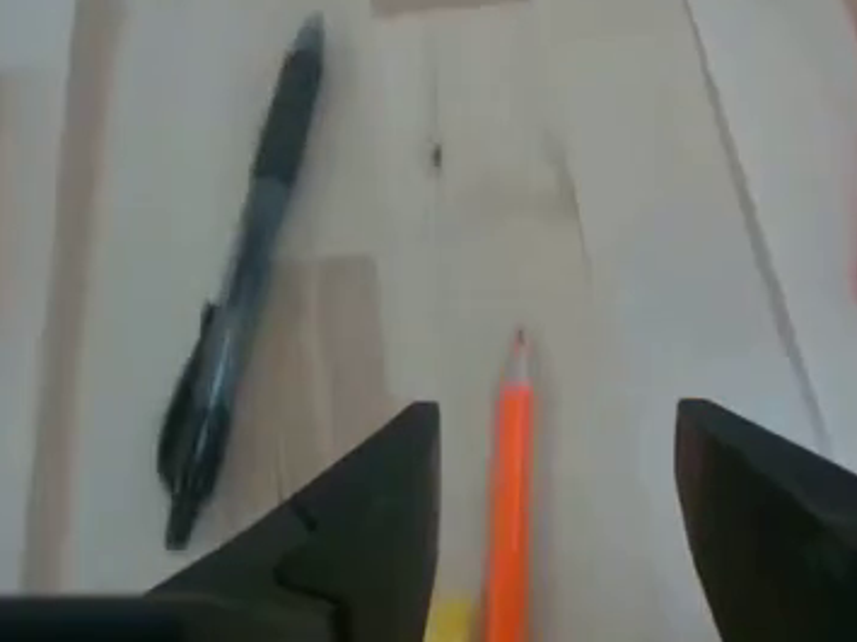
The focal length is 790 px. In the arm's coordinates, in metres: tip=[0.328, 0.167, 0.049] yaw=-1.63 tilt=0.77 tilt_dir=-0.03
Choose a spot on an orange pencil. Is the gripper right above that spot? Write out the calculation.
Orange pencil: pixel (505, 508)
Spot straight below the gripper: (540, 501)
Offset right in the picture ≈ -0.007 m
Offset up in the picture ≈ -0.001 m
Picture right, in the arm's axes = (cos(yaw), sin(yaw)) = (cos(-1.63), sin(-1.63)) = (-0.059, -0.998)
Picture up, in the arm's axes = (-sin(yaw), cos(yaw)) = (0.998, -0.059)
Move = offset right × picture right + offset up × picture up = -0.007 × (-0.059, -0.998) + (-0.001) × (0.998, -0.059) = (-0.001, 0.007) m
New position = tip + move = (0.328, 0.167) + (-0.001, 0.007) = (0.327, 0.174) m
Length of the move = √((-0.001)² + 0.007²) = 0.007 m
Lined up (within 0.02 m)? 0.007 < 0.02, so yes
